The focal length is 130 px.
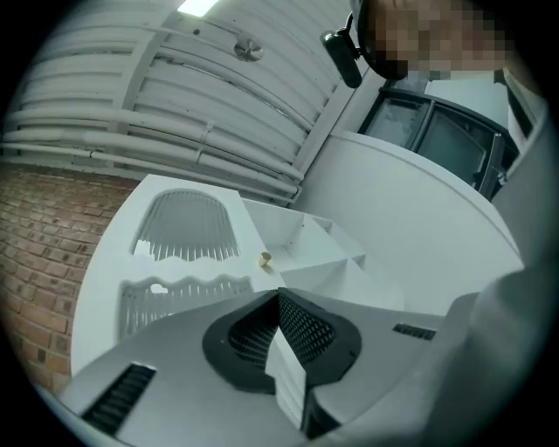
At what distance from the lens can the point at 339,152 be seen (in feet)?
3.954

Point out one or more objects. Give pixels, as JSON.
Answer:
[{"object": "door", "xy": [189, 230]}]

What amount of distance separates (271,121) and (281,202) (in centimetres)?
89.3

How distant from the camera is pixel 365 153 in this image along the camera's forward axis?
993mm

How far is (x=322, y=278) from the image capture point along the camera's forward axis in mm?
507

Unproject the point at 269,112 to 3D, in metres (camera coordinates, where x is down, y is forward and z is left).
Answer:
(-1.120, 1.097, 0.098)

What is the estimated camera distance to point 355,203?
1.043 meters

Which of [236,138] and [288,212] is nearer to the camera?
[288,212]

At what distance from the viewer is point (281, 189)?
1.244 metres

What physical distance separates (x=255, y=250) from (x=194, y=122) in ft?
4.315

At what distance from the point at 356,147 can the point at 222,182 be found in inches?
49.84

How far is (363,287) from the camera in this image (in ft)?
1.412

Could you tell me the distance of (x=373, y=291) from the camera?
40.2 cm

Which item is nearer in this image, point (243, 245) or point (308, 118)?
point (243, 245)

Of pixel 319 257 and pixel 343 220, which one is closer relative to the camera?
pixel 319 257

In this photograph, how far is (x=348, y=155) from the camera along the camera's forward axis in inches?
44.21

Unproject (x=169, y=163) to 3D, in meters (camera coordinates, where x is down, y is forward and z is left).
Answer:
(-0.412, 0.710, 0.763)

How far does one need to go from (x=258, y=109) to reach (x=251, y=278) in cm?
146.9
